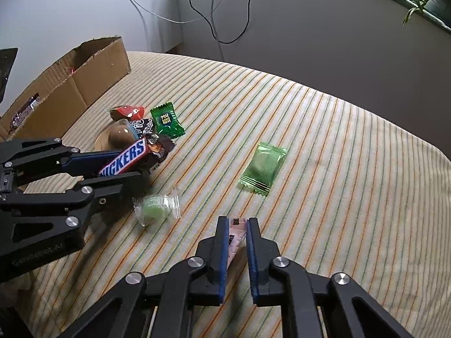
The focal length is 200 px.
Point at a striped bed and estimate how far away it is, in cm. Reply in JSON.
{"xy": [347, 150], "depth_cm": 17.0}
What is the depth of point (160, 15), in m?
0.453
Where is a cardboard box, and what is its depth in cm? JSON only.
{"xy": [81, 68], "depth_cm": 17.1}
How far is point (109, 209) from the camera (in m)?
0.142
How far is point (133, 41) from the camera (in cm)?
43.1
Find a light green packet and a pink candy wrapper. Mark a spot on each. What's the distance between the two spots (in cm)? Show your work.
Light green packet: at (264, 167), depth ~ 15.8 cm
Pink candy wrapper: at (236, 231), depth ~ 13.3 cm
Offset across the image ~ 5.0 cm
Depth offset = 15.8 - 13.3 = 2.5 cm
Straight-line distance = sqrt(offset across the image**2 + depth offset**2) = sqrt(5.0**2 + 2.5**2) = 5.6 cm
